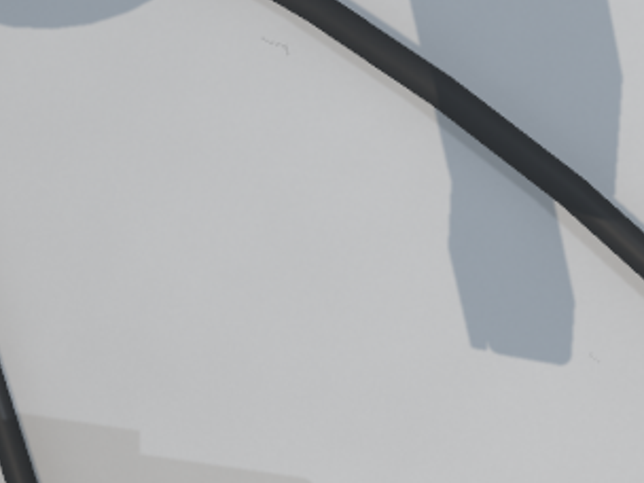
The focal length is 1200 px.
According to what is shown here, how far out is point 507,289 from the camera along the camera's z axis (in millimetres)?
180

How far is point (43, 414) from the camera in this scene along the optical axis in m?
0.191

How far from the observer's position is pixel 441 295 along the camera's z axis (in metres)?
0.181

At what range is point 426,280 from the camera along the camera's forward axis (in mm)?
181

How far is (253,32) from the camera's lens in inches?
7.05

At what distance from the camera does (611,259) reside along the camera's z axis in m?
0.178

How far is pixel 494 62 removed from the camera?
0.176 metres

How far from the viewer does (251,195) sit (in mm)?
182

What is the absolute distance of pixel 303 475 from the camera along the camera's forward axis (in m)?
0.187
